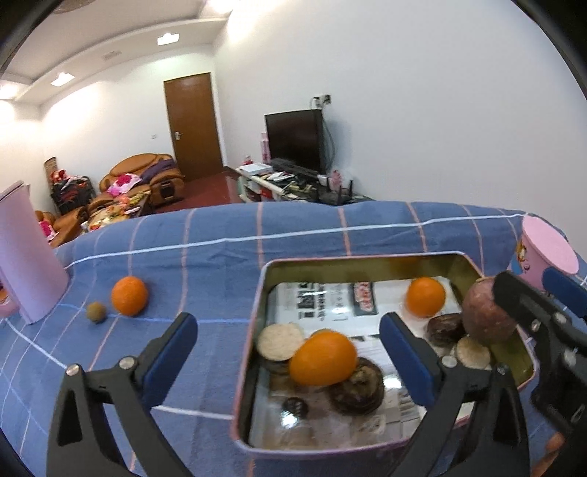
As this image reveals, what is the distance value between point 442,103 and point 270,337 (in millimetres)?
1114

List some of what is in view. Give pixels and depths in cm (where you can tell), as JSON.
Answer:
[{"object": "pink metal tray", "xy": [256, 316], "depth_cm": 14.5}, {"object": "small brown fruit", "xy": [97, 311]}, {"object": "tall pink box", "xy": [28, 252]}, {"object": "orange", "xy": [322, 357], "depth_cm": 11.5}]

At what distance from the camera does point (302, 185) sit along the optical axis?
1.416 m

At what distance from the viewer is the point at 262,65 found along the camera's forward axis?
174.5 centimetres

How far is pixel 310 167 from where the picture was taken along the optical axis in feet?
4.935

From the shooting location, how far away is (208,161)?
3887mm

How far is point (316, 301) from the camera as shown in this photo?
0.203 metres

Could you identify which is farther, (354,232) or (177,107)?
(177,107)

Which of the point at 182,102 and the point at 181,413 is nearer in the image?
the point at 181,413

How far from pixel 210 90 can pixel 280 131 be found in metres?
2.935

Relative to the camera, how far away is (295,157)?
63.58 inches

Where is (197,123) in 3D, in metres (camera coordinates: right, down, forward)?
(-1.656, -2.347, 3.434)

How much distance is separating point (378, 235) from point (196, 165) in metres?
4.303

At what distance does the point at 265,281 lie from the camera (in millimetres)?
181

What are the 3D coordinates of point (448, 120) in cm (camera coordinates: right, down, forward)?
(70.6, -57.1, 66.7)

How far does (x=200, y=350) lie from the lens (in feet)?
0.562

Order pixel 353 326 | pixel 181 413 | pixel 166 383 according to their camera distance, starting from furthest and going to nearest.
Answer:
1. pixel 353 326
2. pixel 181 413
3. pixel 166 383

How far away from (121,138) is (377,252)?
4.369 meters
